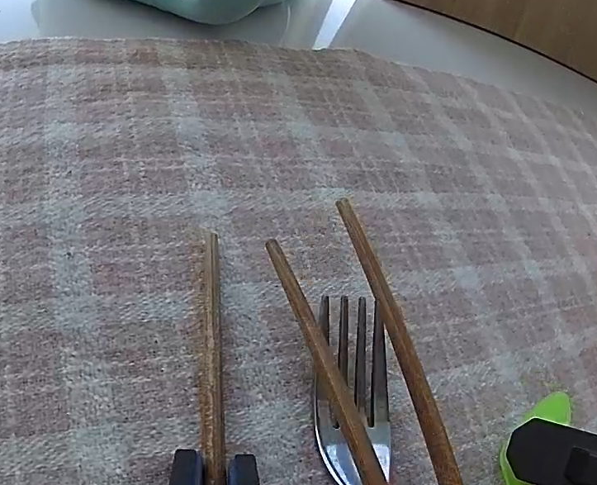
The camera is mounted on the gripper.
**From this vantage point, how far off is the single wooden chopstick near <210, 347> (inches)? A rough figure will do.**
5 inches

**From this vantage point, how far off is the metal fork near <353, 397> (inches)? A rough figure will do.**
6 inches

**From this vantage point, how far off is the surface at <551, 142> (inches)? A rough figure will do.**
13 inches

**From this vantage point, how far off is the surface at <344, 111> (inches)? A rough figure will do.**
9 inches

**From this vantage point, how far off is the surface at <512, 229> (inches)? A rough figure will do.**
9 inches

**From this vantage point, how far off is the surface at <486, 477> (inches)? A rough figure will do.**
6 inches

